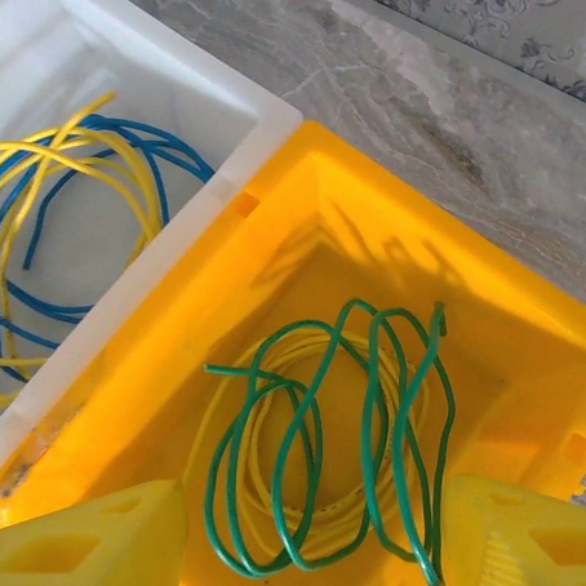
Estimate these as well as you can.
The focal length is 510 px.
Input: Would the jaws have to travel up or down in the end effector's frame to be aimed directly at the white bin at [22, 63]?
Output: up
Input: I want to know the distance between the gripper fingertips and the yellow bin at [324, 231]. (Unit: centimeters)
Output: 12.8
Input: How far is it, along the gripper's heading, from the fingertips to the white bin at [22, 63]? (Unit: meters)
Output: 0.139
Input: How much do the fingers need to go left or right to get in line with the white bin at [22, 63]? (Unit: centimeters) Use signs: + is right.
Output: -10.8
